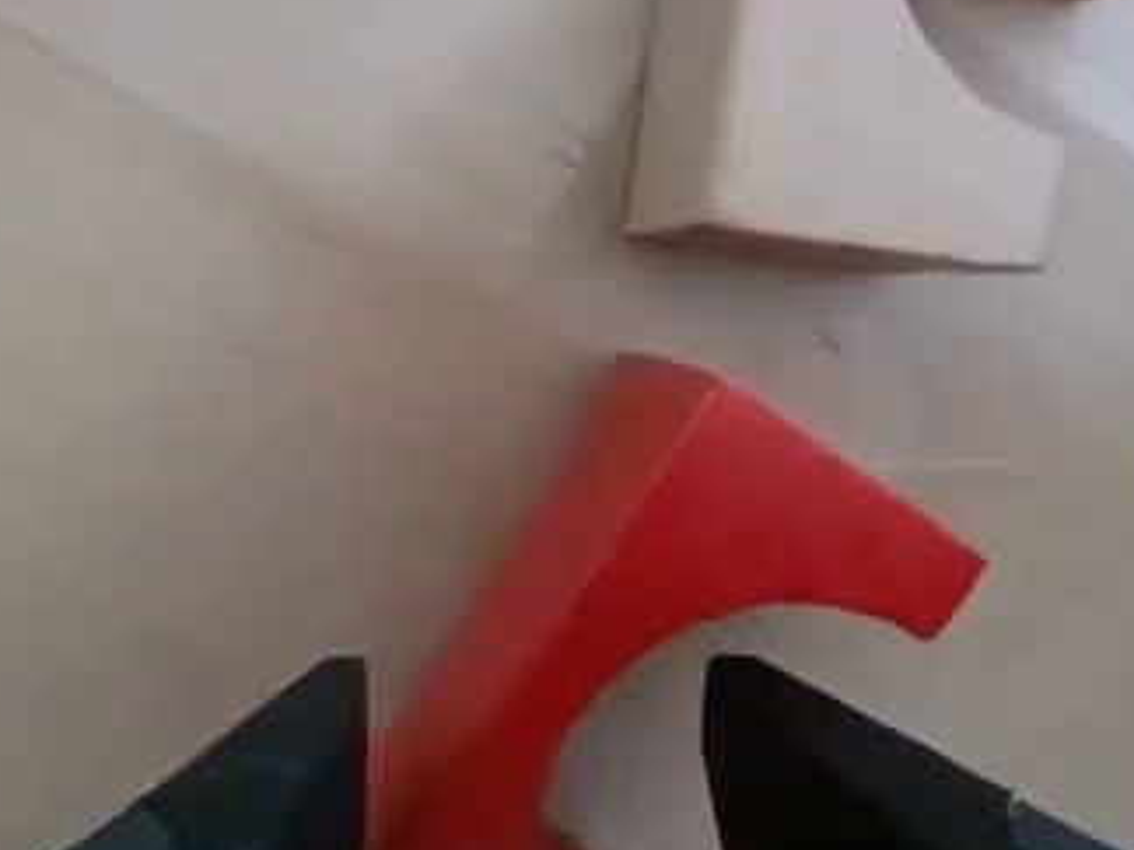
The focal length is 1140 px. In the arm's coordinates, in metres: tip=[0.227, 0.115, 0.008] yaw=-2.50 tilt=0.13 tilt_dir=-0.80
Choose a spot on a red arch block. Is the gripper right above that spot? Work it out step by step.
Red arch block: at (708, 519)
Spot straight below the gripper: (553, 707)
Error right in the picture ~ 0.011 m
Error up in the picture ~ 0.022 m
Picture right, in the arm's axes = (cos(yaw), sin(yaw)) = (cos(-2.50), sin(-2.50)) = (-0.801, -0.598)
Picture up, in the arm's axes = (-sin(yaw), cos(yaw)) = (0.598, -0.801)
Move = error right * picture right + error up * picture up = 0.011 * (-0.801, -0.598) + 0.022 * (0.598, -0.801) = (0.004, -0.024) m
Target = tip + move = (0.227, 0.115) + (0.004, -0.024) = (0.231, 0.091) m
Length of the move = sqrt(0.004**2 + (-0.024)**2) = 0.024 m
Lined up (within 0.02 m)? 0.024 >= 0.02, so no
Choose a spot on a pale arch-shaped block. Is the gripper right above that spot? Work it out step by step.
Pale arch-shaped block: at (824, 152)
Spot straight below the gripper: (553, 707)
Error right in the picture ~ 0.019 m
Error up in the picture ~ 0.051 m
Picture right, in the arm's axes = (cos(yaw), sin(yaw)) = (cos(-2.50), sin(-2.50)) = (-0.801, -0.598)
Picture up, in the arm's axes = (-sin(yaw), cos(yaw)) = (0.598, -0.801)
Move = error right * picture right + error up * picture up = 0.019 * (-0.801, -0.598) + 0.051 * (0.598, -0.801) = (0.015, -0.052) m
Target = tip + move = (0.227, 0.115) + (0.015, -0.052) = (0.242, 0.063) m
Length of the move = sqrt(0.015**2 + (-0.052)**2) = 0.054 m
Lined up (within 0.02 m)? 0.054 >= 0.02, so no
